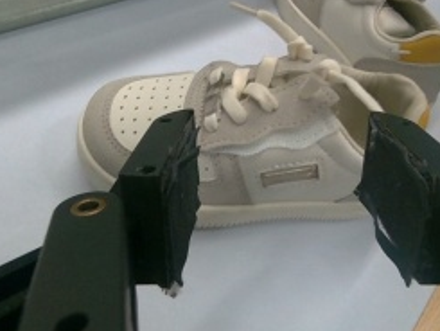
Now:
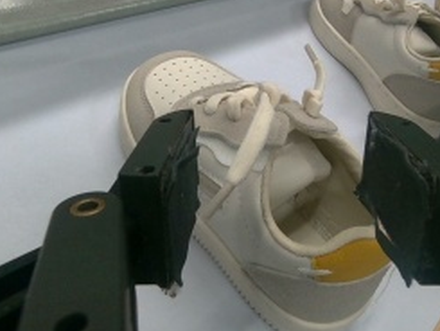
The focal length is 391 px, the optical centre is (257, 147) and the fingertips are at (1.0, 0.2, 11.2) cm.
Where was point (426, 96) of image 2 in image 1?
[399, 79]
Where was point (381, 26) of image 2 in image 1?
[349, 7]
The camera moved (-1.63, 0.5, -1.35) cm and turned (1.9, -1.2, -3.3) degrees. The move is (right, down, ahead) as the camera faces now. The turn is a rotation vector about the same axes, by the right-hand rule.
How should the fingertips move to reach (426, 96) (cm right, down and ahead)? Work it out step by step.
In image 1: (399, 79)
Lens distortion: small
With the camera's turn undone = (399, 79) rotated by (-1.9, 1.2, 3.3) degrees = (411, 100)
Parallax in x = 411 - 426 = -15 px
Pixels from centre = 411 - 257 = 154 px
Depth = (focal length * move right - pixels from centre * move ahead) / parallax = (391 * (-1.63) - 154 * (-1.35)) / (-15) = (-637.33 - (-207.9)) / (-15) = -429.43 / (-15) = 28.6 cm
Right of the camera ≈ 12.5 cm
Down from the camera ≈ -3.8 cm
From the fingertips = (right, down, depth) - fingertips = (12.5, -3.8, 28.6) - (1.0, 0.2, 11.2) = (11.5, -4.0, 17.4) cm
Would the fingertips close on that exact spot? no
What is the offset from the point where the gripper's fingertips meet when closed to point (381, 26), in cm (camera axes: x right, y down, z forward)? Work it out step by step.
In image 1: (349, 7)
Lens distortion: small
With the camera's turn undone = (349, 7) rotated by (-1.9, 1.2, 3.3) degrees = (364, 26)
Parallax in x = 364 - 381 = -17 px
Pixels from centre = 364 - 257 = 107 px
Depth = (focal length * move right - pixels from centre * move ahead) / parallax = (391 * (-1.63) - 107 * (-1.35)) / (-17) = (-637.33 - (-144.45)) / (-17) = -492.88 / (-17) = 29.0 cm
Right of the camera ≈ 9.3 cm
Down from the camera ≈ -9.1 cm
From the fingertips = (right, down, depth) - fingertips = (9.3, -9.1, 29.0) - (1.0, 0.2, 11.2) = (8.3, -9.3, 17.8) cm
Would the fingertips close on that exact spot? no
